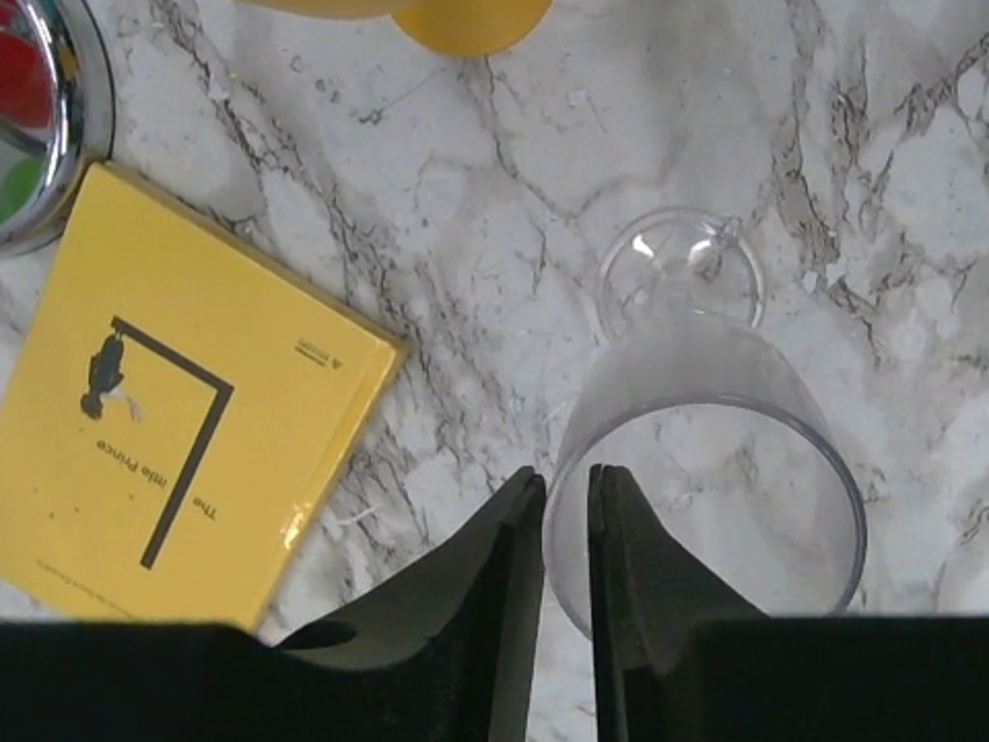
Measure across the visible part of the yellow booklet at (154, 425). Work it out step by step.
Physical size ≈ 14.7 cm
Edge pixels: (22, 353), (311, 511)
Apparent size = √((311 - 22)² + (511 - 353)²) = 329 px
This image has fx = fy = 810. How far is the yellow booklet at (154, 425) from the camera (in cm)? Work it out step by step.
Distance = focal length × physical size / apparent size = 810 × 14.7 / 329 = 36.2 cm
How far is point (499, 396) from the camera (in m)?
0.354
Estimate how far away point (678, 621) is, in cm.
7.9
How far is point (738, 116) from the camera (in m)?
0.311
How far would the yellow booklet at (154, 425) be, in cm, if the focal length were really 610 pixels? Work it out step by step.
Distance = focal length × physical size / apparent size = 610 × 14.7 / 329 = 27.3 cm
